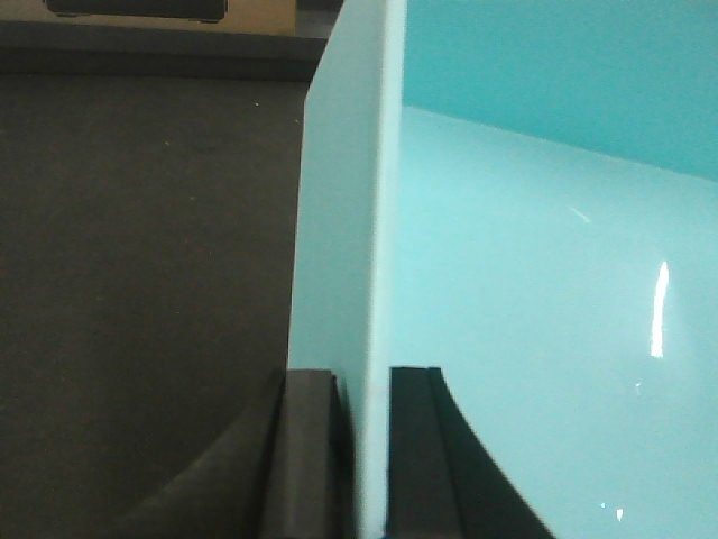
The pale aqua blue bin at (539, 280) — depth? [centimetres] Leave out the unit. 23.1
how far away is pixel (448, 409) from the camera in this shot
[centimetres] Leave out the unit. 9.2
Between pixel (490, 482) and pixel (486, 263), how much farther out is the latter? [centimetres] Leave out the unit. 15.2
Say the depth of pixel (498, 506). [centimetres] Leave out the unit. 7.0
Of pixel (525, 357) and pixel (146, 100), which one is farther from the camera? pixel (146, 100)
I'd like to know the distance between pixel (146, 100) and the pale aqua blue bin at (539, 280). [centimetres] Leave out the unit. 67.5
